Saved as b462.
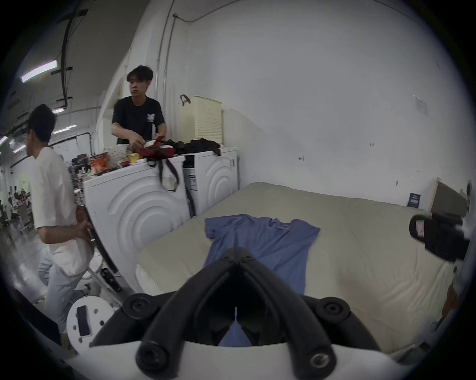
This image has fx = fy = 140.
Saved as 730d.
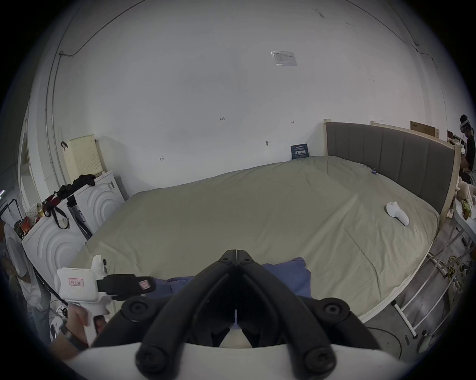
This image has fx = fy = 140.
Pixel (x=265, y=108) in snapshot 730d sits 105.6 centimetres from the camera.
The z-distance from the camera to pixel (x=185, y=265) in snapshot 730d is 39.0 centimetres.
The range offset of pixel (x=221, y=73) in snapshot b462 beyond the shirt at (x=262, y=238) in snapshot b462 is 64.6 centimetres.
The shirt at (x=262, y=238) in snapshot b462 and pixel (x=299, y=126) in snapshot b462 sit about 99.5 centimetres from each other.
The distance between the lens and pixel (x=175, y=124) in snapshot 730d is 107.0 centimetres.
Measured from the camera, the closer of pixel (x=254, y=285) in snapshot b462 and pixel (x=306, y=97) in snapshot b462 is pixel (x=254, y=285) in snapshot b462.
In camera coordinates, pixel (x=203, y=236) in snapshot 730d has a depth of 51.0 centimetres.
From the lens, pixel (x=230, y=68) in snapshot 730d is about 89.3 centimetres away.
